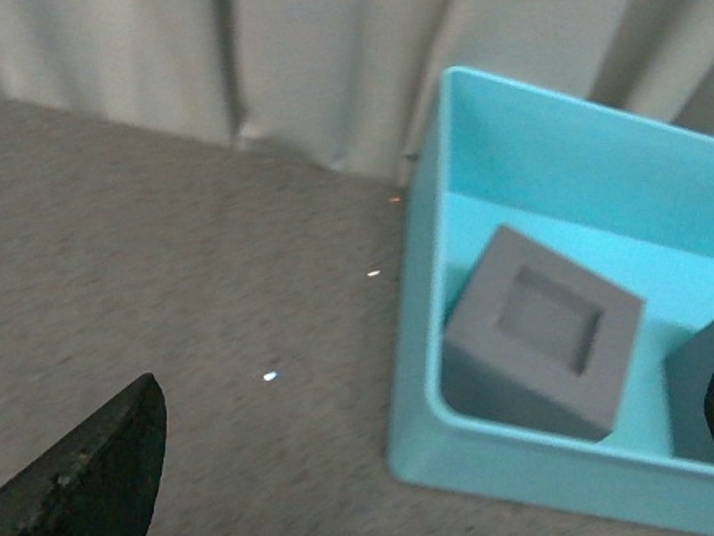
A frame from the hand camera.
How far is the spot at pixel (x=339, y=360) away from the spot at pixel (x=178, y=2)?
Options: 0.112 meters | 0.230 meters | 0.054 meters | 0.026 meters
0.230 meters
For this image, determine the depth of the spot at pixel (x=178, y=2).
Options: 0.234 meters | 0.380 meters | 0.144 meters | 0.088 meters
0.380 meters
Along the viewing direction, how far away is the spot at pixel (x=459, y=13)?
Options: 1.624 meters | 0.368 meters | 0.175 meters | 0.773 meters
0.368 meters
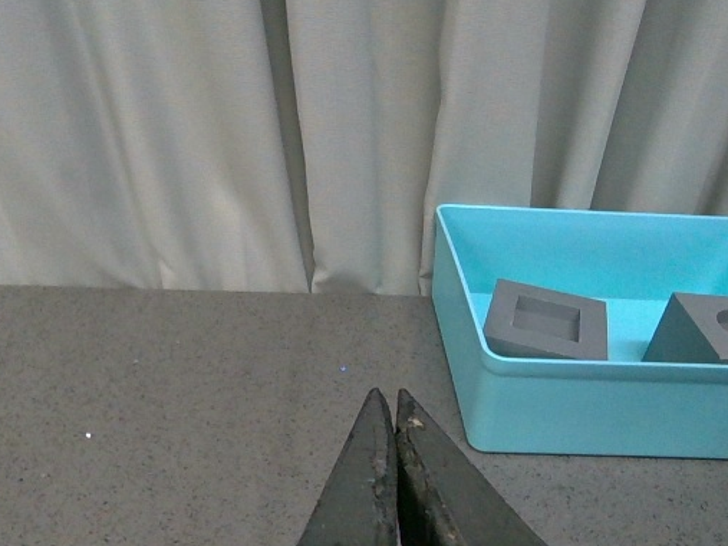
How far is the spot at pixel (x=237, y=325) away from the spot at pixel (x=559, y=131)?
Options: 0.367 meters | 0.706 meters
0.367 meters
For this image, determine the depth of the spot at pixel (x=56, y=267).
Options: 0.093 meters | 0.590 meters | 0.172 meters | 0.318 meters
0.590 meters
Along the viewing direction, how far away is the spot at pixel (x=237, y=325)?
Options: 0.384 meters | 0.177 meters | 0.565 meters | 0.260 meters
0.565 meters
